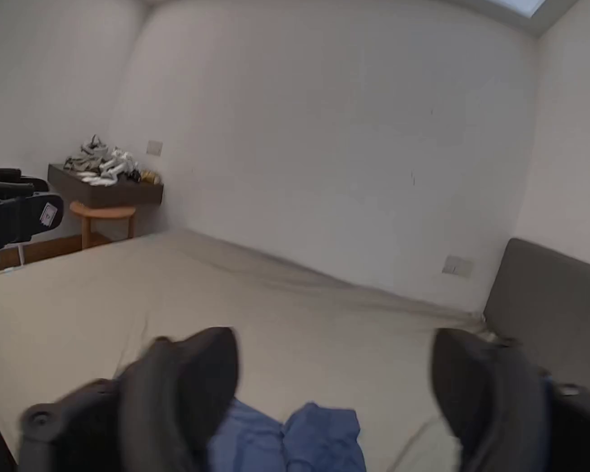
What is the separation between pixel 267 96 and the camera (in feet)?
4.58

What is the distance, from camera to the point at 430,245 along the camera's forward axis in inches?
49.71

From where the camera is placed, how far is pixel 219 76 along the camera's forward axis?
146.8 centimetres

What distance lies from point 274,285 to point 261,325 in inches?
13.41

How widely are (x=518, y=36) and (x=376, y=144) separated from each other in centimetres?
129.2

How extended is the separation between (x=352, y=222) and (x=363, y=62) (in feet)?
3.06

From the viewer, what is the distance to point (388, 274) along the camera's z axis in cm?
135.8

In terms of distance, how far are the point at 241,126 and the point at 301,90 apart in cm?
42.8

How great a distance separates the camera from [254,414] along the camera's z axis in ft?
1.66

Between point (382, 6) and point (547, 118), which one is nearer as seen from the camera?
point (547, 118)

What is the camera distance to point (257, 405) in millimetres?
534

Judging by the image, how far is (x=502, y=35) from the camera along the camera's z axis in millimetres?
871

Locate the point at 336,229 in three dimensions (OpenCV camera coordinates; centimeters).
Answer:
(23.1, -3.6, 140.5)

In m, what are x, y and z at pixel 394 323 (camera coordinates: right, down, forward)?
(0.428, 0.397, 1.033)

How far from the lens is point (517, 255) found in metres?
0.95

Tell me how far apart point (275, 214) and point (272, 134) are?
0.47 m

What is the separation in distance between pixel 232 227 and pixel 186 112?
893 mm

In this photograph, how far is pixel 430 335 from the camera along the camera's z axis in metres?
0.95

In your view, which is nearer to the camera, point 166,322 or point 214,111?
point 166,322

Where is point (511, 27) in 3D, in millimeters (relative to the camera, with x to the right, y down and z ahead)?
(1323, -1344, 826)

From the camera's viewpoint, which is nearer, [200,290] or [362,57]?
[200,290]

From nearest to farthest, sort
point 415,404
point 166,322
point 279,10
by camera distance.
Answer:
1. point 415,404
2. point 166,322
3. point 279,10

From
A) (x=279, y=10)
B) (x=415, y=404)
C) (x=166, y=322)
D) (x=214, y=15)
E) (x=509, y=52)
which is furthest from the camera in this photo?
(x=214, y=15)
